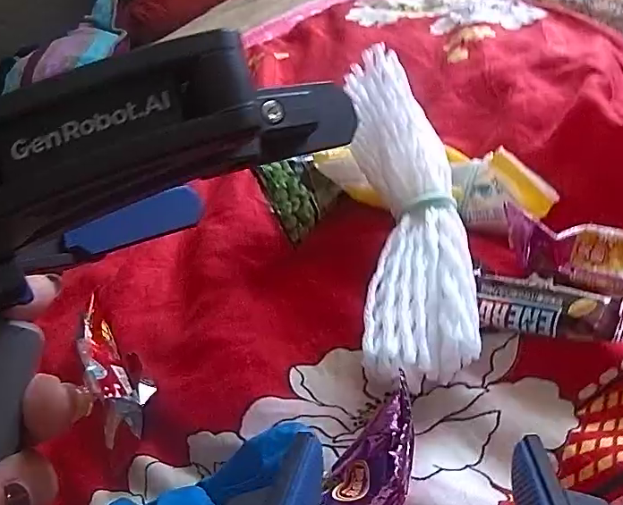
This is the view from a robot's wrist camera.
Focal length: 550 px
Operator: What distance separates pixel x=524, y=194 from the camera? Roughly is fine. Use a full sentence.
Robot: Pixel x=524, y=194 sits 0.23 m from the camera.
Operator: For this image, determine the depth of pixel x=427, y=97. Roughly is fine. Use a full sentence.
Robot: The distance from the camera to pixel x=427, y=97 is 0.34 m.
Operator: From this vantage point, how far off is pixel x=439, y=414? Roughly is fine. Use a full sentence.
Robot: In this image, the depth of pixel x=439, y=414 is roughly 0.18 m.
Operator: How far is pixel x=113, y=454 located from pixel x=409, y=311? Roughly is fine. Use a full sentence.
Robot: Measured point to point, pixel x=113, y=454 and pixel x=409, y=311 are 0.14 m apart.
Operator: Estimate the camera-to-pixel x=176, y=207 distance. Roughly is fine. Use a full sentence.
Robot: Pixel x=176, y=207 appears at a camera distance of 0.22 m.
